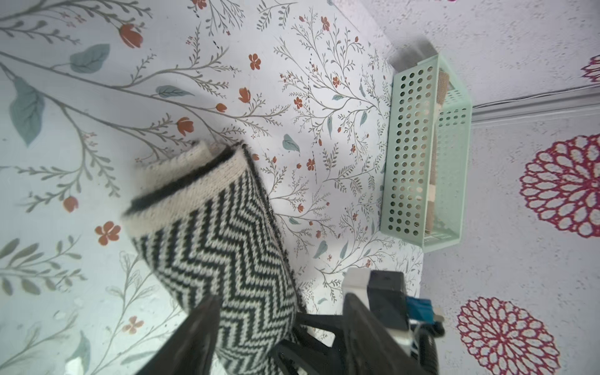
**Question:** Quick check: fingertips to the basket located at (415, 119), along the approach axis, how far (centimetres)?
**Answer:** Something like 33.7cm.

**Question:** Looking through the gripper camera, what's the vertical distance between the gripper's aim line and the basket located at (415, 119) (centimetres)?
**Answer:** Around 1.7cm up, I think.

**Question:** Do you need to move left to be aligned with the basket located at (415, 119)? Reply YES or NO.
**Answer:** NO

